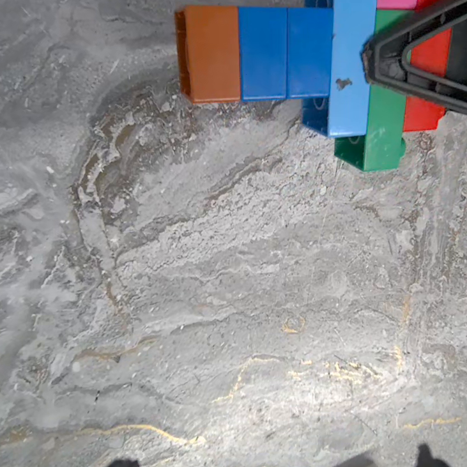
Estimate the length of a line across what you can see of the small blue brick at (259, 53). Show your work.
Physical span ≈ 1.9 cm
Opposite edges: (240, 53), (287, 53)
Apparent span = 287 - 240 = 47 px
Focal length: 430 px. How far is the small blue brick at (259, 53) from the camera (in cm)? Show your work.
Distance from the camera = focal length * physical span / apparent span = 430 * 1.9 / 47 = 17.4 cm
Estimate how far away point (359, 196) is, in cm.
26.5
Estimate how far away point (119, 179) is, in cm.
23.1
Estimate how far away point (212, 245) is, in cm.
24.6
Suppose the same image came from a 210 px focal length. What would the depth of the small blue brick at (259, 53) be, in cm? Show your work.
Distance from the camera = focal length * physical span / apparent span = 210 * 1.9 / 47 = 8.5 cm
